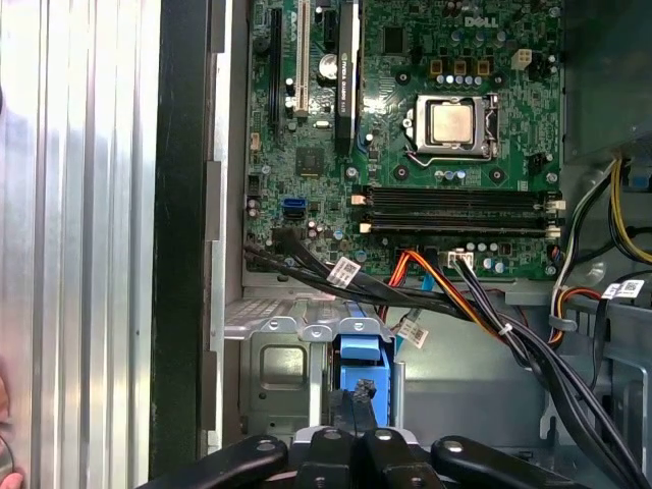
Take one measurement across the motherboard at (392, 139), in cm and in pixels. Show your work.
Actual size ≈ 24.6 cm
Edge pixels: (249, 139), (560, 139)
Size in the image = 560 - 249 = 311 px
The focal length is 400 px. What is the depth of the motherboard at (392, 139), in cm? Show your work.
Distance = focal length × actual size / size in the image = 400 × 24.6 / 311 = 31.6 cm
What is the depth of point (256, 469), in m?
0.10
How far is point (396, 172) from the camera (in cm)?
31.3
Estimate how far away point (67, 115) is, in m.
0.33
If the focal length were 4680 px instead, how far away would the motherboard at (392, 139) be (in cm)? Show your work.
Distance = focal length × actual size / size in the image = 4680 × 24.6 / 311 = 370.2 cm
